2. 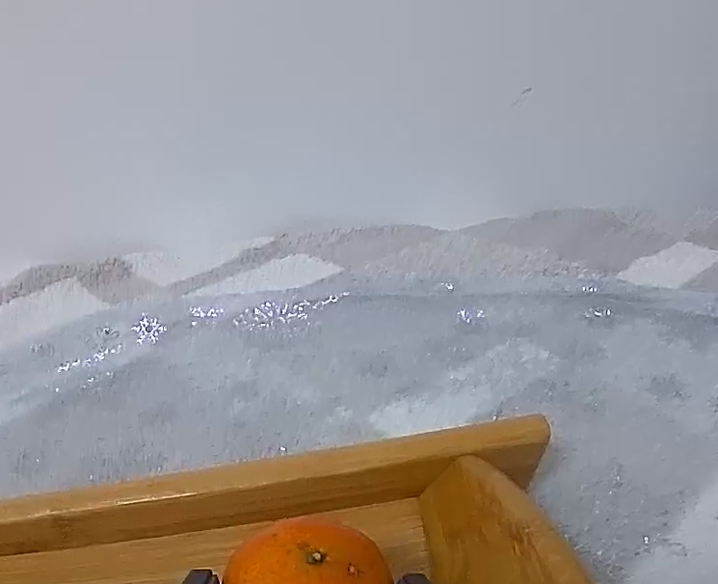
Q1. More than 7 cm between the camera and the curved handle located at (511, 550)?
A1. Yes.

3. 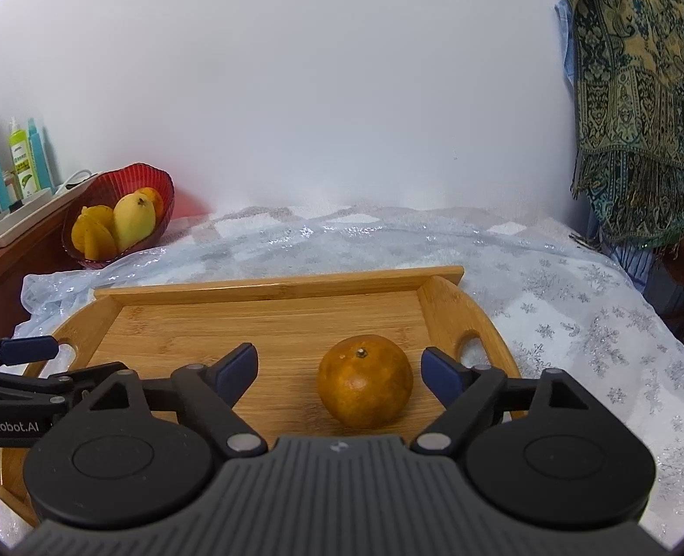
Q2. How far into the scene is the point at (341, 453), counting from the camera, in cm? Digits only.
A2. 5.5

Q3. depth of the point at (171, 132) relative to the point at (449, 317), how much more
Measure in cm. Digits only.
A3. 27.8

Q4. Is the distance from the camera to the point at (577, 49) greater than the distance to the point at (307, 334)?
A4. Yes.

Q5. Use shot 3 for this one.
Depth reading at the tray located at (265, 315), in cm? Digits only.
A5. 26.8

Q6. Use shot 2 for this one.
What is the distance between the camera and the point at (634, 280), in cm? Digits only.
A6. 34.9

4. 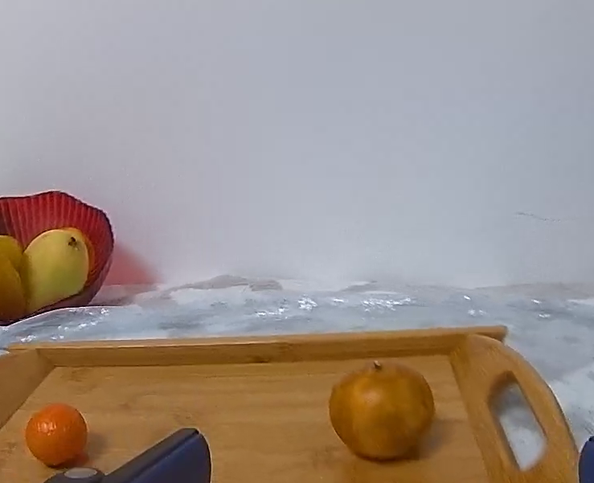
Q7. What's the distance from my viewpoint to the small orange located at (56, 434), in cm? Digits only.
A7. 29.8

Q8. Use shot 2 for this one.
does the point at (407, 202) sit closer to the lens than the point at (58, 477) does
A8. No.

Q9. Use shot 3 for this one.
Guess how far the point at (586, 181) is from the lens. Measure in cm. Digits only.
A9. 37.9

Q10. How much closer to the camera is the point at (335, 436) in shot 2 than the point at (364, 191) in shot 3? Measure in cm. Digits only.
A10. 28.5

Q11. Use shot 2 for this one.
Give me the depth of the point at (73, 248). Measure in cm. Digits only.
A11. 51.2

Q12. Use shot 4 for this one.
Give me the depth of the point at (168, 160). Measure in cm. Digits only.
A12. 73.7

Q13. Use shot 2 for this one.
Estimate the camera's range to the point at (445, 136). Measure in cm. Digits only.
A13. 48.1

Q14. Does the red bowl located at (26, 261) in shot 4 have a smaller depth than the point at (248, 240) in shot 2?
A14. No.

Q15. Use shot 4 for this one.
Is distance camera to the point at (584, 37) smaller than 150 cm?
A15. Yes.

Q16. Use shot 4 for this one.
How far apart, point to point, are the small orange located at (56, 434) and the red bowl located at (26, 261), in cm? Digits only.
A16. 32.4

